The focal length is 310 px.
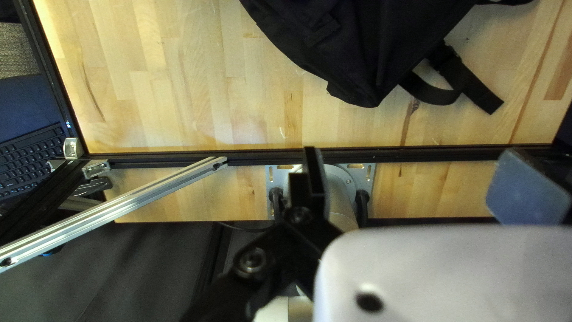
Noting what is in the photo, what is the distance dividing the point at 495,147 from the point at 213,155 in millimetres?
462

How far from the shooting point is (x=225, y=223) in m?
0.612

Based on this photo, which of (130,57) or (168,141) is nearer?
(130,57)

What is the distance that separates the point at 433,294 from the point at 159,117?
49.0 centimetres

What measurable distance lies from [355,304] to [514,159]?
0.394 feet

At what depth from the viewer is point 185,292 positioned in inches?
22.65

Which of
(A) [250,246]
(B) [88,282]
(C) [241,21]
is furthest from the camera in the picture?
(B) [88,282]

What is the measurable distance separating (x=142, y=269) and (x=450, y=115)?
624mm

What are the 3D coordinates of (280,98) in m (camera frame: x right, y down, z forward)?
(0.001, -0.088, 0.477)

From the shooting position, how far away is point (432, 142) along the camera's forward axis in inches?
20.13

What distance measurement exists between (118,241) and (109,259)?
0.155ft

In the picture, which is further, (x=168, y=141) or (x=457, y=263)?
(x=168, y=141)

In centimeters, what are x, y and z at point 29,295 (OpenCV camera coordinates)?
(-47.1, 26.2, 58.8)

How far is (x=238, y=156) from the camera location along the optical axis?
512 millimetres

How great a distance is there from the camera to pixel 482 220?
1.924 feet

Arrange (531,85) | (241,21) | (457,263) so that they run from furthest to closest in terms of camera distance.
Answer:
1. (531,85)
2. (241,21)
3. (457,263)

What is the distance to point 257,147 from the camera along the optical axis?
519mm

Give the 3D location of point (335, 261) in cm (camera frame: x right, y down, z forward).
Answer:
(1.4, 2.8, 8.2)

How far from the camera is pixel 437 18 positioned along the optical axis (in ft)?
1.140

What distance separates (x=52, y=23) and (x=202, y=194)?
0.335m

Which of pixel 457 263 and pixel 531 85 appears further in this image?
pixel 531 85

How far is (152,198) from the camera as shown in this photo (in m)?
0.427

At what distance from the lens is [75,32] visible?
433 mm
